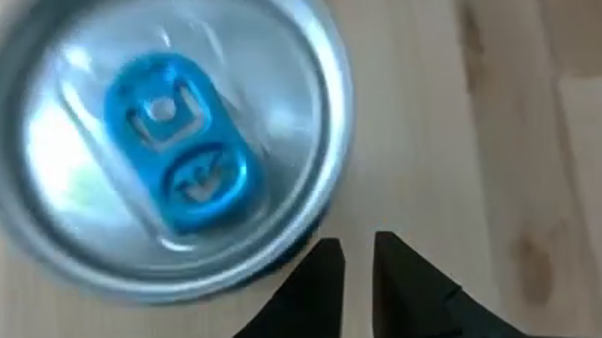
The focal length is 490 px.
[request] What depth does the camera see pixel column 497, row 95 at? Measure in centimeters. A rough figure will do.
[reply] 26 centimeters
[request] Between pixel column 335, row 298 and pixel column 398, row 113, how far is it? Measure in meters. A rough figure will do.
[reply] 0.15 meters
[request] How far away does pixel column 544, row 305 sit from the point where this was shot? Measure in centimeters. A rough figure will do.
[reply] 24 centimeters
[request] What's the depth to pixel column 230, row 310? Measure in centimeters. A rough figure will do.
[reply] 22 centimeters
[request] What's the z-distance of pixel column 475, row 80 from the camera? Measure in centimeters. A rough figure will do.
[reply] 26 centimeters
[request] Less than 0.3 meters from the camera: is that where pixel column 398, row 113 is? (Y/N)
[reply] Y
